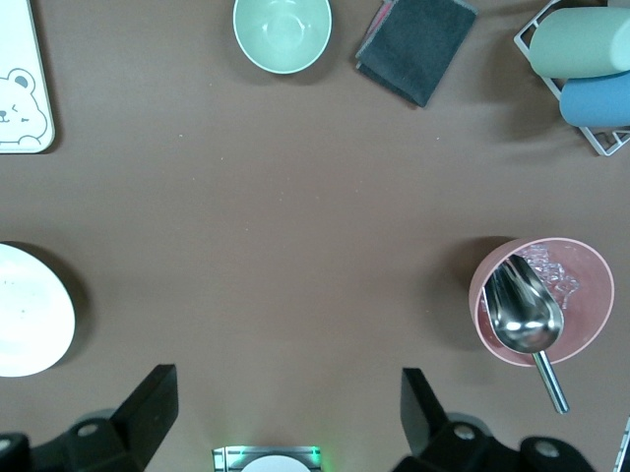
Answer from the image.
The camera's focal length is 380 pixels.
Prompt: Depth estimate for the plate at (25, 310), please.
[A] 60cm
[B] 39cm
Response: A

Prompt: Could you tell me how far apart the plate at (25, 310) and pixel (127, 308) really are?
[A] 55cm
[B] 24cm
[C] 16cm
[D] 36cm
Response: C

Prompt: Tell me the distance between pixel (151, 55) and pixel (268, 344).
[A] 81cm
[B] 47cm
Response: B

Prompt: Estimate the distance from the camera to pixel (268, 344).
[A] 120cm
[B] 224cm
[C] 64cm
[D] 419cm
Response: C

Prompt: Distance of pixel (256, 425) from the lens?
[A] 45cm
[B] 68cm
Response: B

Prompt: Distance of pixel (300, 218) from the lens?
[A] 112cm
[B] 31cm
[C] 16cm
[D] 58cm
Response: D

